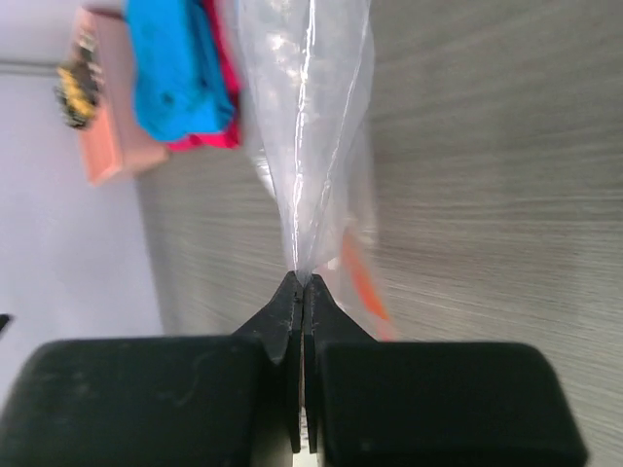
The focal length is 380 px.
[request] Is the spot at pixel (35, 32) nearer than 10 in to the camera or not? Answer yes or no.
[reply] no
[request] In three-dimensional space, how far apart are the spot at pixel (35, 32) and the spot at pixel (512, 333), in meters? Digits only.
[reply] 0.792
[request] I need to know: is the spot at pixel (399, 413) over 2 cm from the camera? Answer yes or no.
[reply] yes
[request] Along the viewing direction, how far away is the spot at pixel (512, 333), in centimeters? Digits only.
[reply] 23.4
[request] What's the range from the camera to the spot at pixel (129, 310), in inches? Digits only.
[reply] 35.2
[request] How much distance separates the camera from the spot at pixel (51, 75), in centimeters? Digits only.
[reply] 76.1
